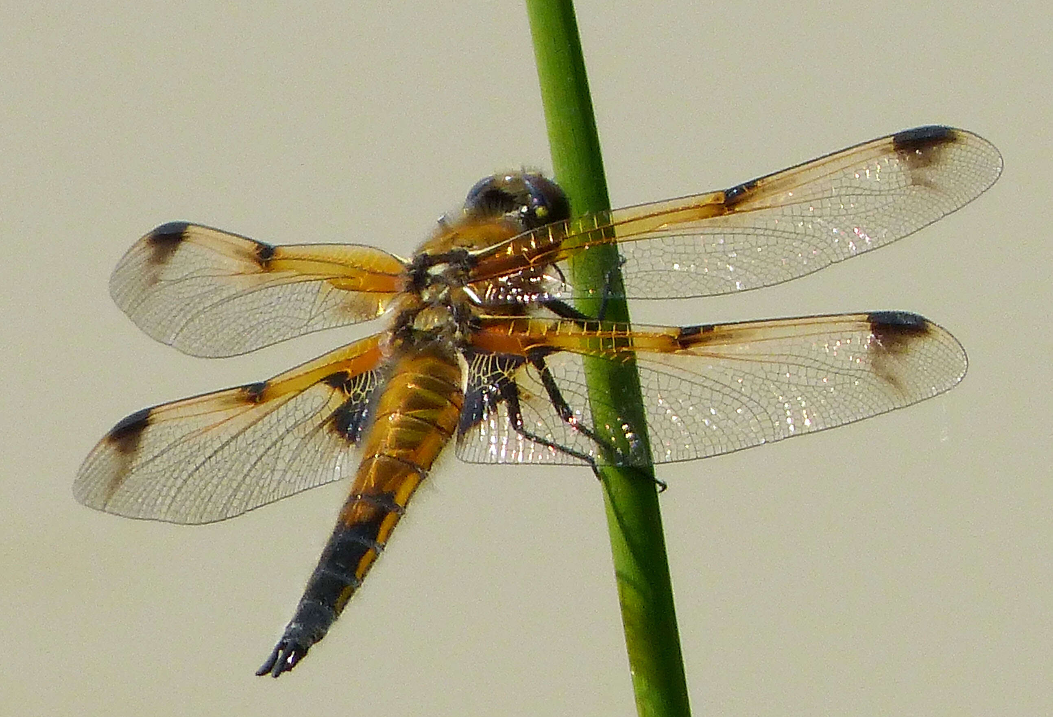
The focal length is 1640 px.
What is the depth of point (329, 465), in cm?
11.7
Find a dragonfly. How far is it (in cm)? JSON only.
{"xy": [516, 347], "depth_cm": 11.4}
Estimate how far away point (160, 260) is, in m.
0.123
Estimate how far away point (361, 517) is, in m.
0.108
